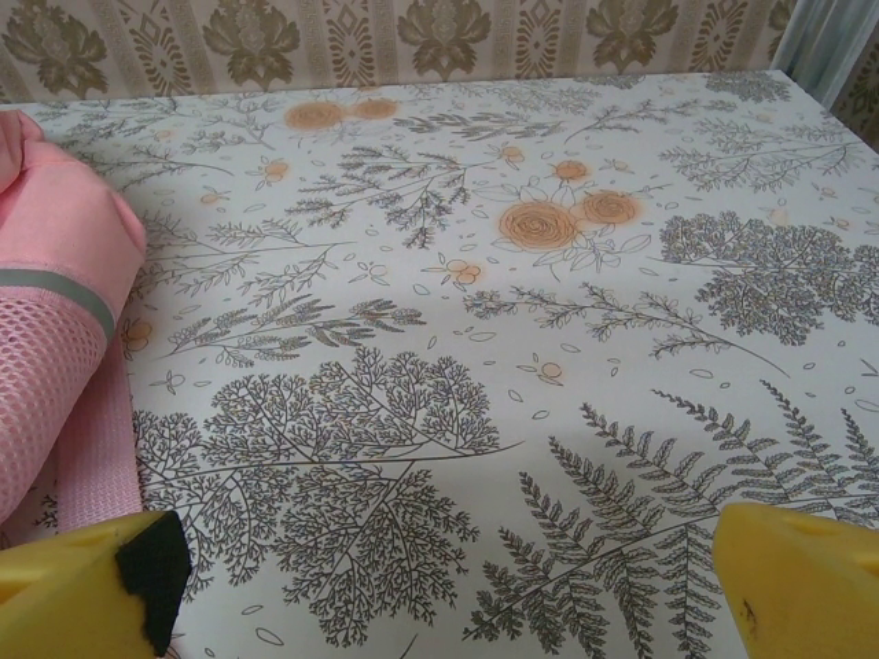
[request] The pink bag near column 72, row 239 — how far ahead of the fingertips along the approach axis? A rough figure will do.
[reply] 127 millimeters
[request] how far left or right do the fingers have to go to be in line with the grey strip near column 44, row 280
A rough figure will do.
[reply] left 138 millimeters
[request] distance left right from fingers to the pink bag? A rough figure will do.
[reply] left 140 millimeters
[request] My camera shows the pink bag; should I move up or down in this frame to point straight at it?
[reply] up
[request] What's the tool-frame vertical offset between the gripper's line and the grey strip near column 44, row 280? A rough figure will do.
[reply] up 10 millimeters
